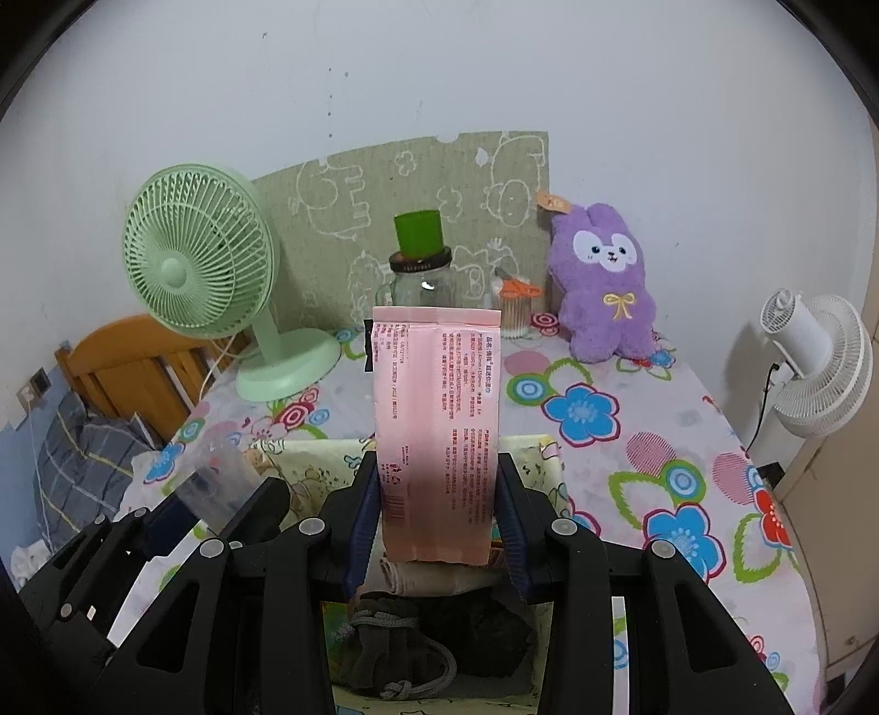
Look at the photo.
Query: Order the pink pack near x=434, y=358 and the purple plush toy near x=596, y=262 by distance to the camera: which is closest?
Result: Closer: the pink pack
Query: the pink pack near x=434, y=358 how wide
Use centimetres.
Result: That'd be about 3.7 centimetres.
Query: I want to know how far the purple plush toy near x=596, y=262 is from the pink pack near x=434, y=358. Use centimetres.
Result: ~36.2 centimetres
